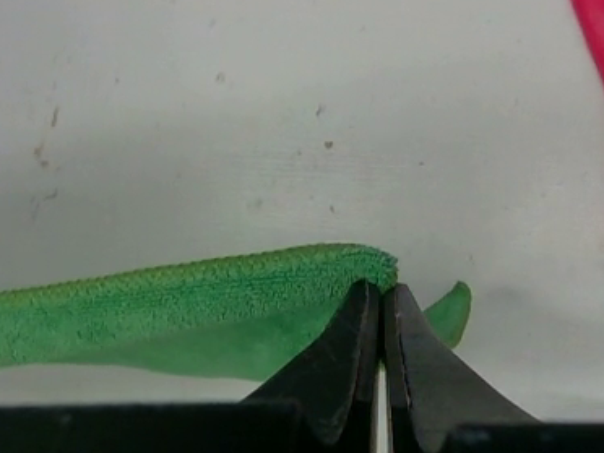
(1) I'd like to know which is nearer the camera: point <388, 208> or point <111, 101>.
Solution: Point <388, 208>
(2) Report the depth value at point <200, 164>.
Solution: About 0.517 meters
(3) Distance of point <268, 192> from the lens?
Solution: About 0.492 meters
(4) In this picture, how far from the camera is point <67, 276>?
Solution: About 0.564 meters
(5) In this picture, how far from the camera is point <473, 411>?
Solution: About 0.076 meters
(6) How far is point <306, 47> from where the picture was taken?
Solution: About 0.484 meters
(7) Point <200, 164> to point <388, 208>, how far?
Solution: About 0.159 meters
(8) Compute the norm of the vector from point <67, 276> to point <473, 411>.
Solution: About 0.534 meters
